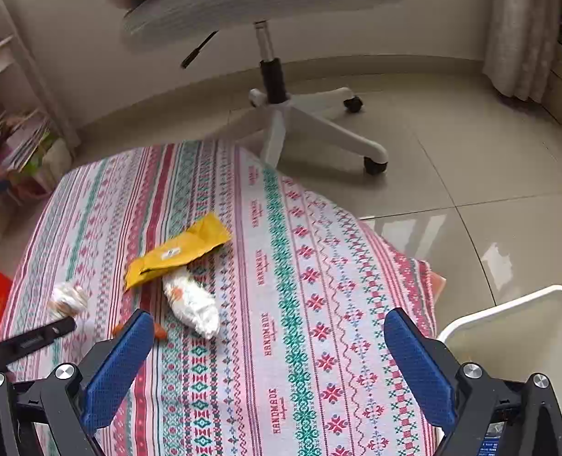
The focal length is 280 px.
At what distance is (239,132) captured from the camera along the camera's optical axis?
0.71 metres

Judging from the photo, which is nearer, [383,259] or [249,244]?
[383,259]

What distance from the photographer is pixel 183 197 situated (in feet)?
1.21

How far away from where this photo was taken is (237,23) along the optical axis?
0.991 ft

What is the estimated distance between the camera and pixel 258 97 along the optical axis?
854mm

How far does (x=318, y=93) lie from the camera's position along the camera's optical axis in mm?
763

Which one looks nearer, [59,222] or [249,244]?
[249,244]

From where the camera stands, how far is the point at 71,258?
1.124 feet

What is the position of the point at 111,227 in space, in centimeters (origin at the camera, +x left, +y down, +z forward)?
(24.4, -0.2, 35.7)

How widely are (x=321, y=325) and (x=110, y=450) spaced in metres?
0.26

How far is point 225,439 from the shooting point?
0.19 meters

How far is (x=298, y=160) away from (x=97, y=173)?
0.52 metres

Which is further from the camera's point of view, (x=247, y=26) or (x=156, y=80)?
(x=156, y=80)

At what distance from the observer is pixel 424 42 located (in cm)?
91.2

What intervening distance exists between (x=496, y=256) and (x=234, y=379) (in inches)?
23.97

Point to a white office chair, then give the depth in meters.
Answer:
(275, 72), 0.608 meters

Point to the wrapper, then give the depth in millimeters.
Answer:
[179, 251], 303 millimeters

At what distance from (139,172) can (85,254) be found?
0.16m

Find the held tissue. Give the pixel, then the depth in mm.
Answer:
[67,299], 233 mm

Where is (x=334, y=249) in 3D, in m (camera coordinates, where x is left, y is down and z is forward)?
(-0.056, 0.022, 0.296)
